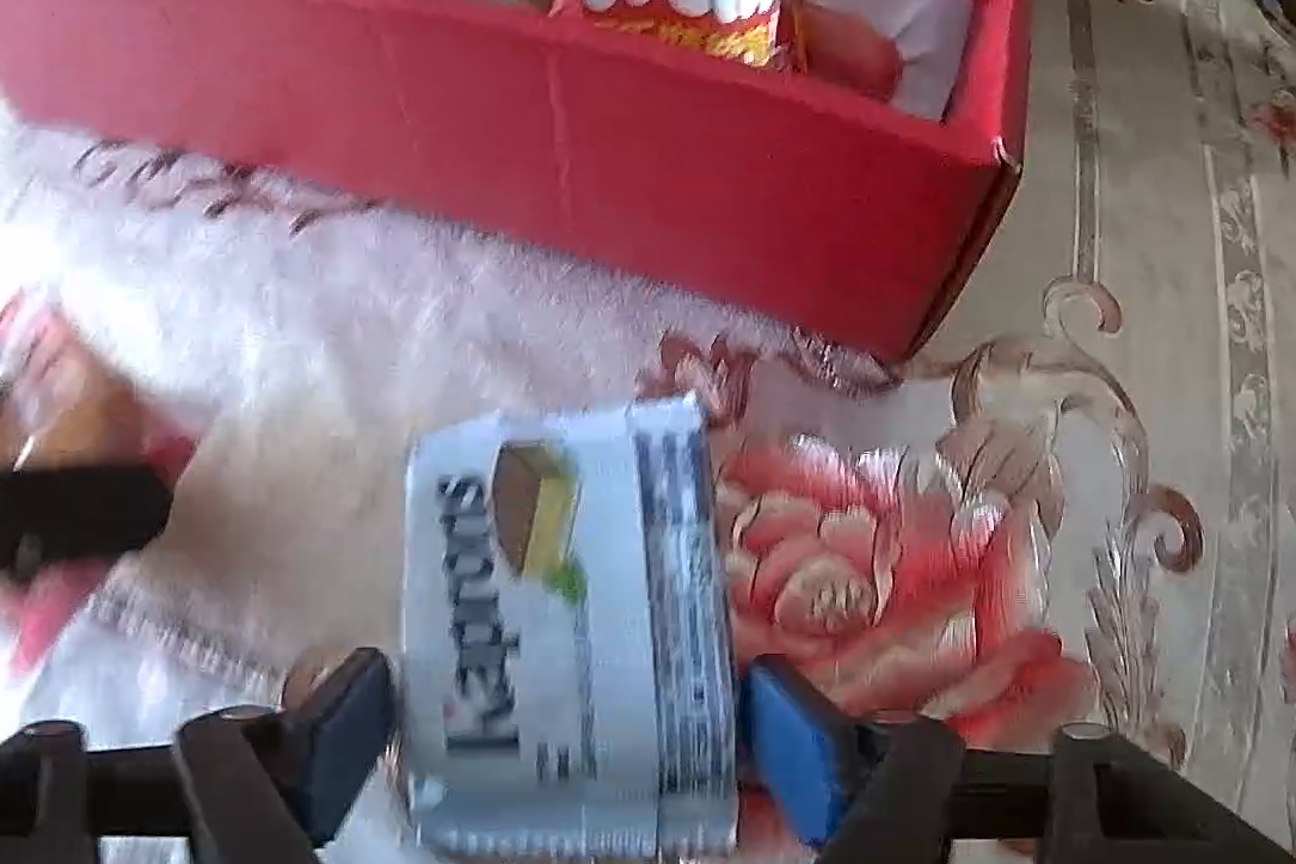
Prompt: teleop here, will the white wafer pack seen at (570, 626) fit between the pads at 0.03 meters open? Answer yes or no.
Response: no

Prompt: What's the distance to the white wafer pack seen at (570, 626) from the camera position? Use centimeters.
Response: The depth of the white wafer pack seen at (570, 626) is 13.7 centimeters.

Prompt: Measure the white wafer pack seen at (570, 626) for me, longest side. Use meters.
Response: At its longest, the white wafer pack seen at (570, 626) measures roughly 0.074 meters.

